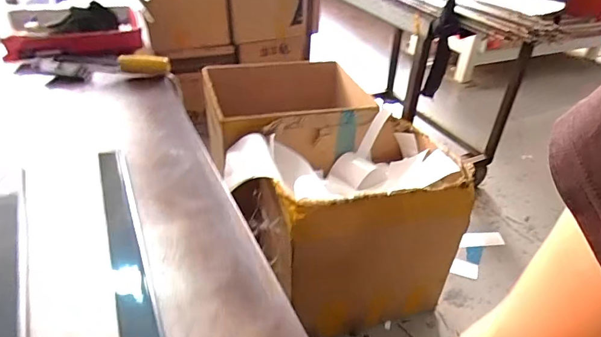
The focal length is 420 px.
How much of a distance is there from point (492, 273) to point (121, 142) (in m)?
1.36

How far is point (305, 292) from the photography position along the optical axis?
44.15 inches

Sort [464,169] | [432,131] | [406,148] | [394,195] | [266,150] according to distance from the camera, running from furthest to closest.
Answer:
[432,131] > [406,148] > [266,150] > [464,169] > [394,195]

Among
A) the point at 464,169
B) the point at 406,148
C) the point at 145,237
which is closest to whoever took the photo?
the point at 145,237

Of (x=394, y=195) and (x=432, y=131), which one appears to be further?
(x=432, y=131)

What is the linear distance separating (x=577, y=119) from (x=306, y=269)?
3.052 feet

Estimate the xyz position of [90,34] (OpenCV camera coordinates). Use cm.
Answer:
(-51.3, -33.0, 109.5)

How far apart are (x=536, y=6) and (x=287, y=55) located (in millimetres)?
1271

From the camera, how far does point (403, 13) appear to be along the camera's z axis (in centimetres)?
137.2

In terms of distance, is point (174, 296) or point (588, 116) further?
point (174, 296)

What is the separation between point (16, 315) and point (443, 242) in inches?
40.48

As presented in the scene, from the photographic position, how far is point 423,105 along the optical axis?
2839 mm

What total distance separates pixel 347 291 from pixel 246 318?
0.75m

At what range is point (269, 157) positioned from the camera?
128.8 cm

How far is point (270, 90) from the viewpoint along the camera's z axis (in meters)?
1.72

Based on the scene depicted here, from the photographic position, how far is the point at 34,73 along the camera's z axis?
964 mm

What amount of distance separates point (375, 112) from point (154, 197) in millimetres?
882

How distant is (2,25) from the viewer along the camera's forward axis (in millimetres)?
1145

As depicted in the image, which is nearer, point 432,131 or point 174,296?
point 174,296

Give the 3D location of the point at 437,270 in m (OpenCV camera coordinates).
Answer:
(0.427, 0.317, 1.259)

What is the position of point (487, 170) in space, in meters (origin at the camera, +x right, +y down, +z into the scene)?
(0.887, 0.013, 1.922)

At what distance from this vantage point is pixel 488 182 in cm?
191.3

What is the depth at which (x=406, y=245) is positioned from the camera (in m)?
1.14
